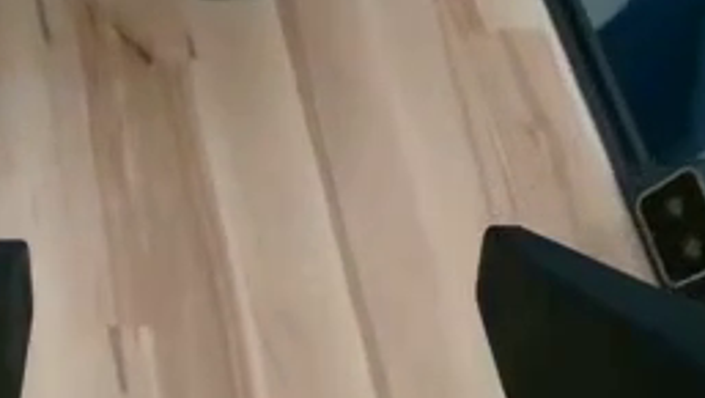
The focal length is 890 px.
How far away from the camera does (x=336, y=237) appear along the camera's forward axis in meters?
0.410

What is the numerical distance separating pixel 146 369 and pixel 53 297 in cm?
5.0

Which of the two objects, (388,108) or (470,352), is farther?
(388,108)

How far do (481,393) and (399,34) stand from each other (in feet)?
0.587

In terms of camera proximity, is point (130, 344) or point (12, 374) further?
point (130, 344)

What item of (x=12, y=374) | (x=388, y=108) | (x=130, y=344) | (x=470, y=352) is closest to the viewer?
(x=12, y=374)

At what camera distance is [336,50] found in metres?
0.449

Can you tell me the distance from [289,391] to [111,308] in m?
0.082

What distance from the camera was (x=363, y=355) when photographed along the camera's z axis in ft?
1.287

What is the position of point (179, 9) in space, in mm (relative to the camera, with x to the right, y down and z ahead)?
(-87, -96, 438)

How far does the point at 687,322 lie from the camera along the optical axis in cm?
9.0

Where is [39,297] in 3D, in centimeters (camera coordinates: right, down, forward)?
(-13.3, 4.3, 36.8)

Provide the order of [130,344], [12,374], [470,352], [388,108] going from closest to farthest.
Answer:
[12,374] < [130,344] < [470,352] < [388,108]

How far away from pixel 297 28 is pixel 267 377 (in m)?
0.175

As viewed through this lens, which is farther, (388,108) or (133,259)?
(388,108)

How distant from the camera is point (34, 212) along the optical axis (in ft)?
1.251

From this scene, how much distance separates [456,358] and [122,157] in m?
0.171

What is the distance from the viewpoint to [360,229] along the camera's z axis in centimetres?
41.5

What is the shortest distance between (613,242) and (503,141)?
67 millimetres

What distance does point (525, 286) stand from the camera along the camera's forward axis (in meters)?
0.101

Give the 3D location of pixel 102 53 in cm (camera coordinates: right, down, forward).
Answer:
(-12.2, -7.1, 41.9)

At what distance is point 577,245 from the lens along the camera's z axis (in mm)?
436

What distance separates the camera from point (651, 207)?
0.427 meters
